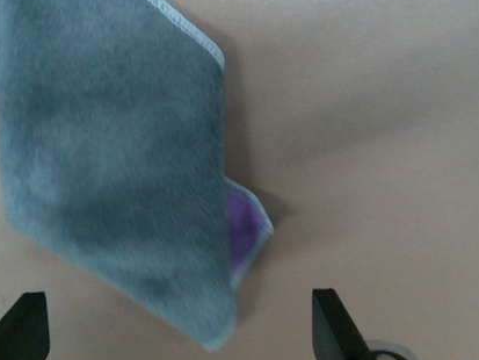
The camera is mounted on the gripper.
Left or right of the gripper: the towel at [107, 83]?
left
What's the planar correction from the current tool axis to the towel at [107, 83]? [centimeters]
left 4.5 and up 7.6
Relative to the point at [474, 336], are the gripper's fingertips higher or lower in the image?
higher
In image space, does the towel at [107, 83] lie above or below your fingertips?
above
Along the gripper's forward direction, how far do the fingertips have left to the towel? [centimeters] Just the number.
8.8
